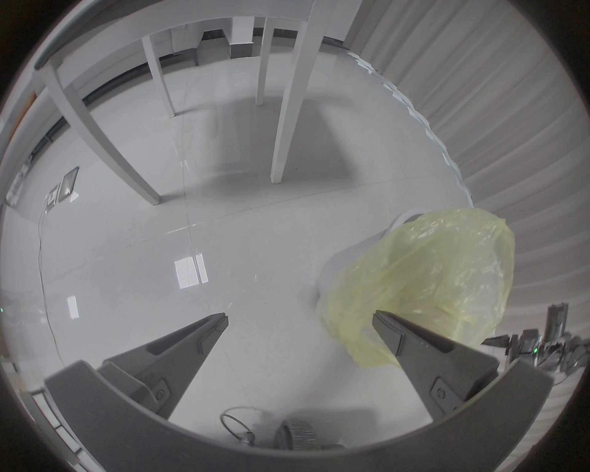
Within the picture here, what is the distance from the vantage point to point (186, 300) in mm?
303

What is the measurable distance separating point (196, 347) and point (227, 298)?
0.967 ft

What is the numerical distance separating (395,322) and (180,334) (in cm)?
10.9

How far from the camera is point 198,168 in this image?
15.10 inches

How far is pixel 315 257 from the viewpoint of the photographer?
0.394 metres

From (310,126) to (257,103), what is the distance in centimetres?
22.2

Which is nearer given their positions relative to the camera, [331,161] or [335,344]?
[335,344]

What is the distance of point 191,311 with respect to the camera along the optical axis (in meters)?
0.300

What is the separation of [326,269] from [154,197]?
46.9cm

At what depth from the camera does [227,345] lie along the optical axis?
300mm

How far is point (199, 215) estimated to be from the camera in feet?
1.168

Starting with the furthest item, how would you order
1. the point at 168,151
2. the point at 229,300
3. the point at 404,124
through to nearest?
the point at 404,124 → the point at 168,151 → the point at 229,300

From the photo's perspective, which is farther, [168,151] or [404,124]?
[404,124]

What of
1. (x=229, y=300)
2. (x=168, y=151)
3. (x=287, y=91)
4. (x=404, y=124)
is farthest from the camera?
(x=404, y=124)

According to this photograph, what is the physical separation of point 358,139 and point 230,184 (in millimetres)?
521

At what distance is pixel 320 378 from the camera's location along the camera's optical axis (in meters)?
0.320

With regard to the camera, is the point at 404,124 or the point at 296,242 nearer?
the point at 296,242

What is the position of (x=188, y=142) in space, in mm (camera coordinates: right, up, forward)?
(-329, 292, 396)

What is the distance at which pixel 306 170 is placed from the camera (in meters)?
0.454

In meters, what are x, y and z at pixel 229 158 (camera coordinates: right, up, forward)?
(-0.187, 0.223, 0.411)

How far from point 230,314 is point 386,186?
2.057 feet

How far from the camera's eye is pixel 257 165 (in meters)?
0.423

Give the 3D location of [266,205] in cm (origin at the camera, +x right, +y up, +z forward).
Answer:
(-6.9, 7.8, 40.0)
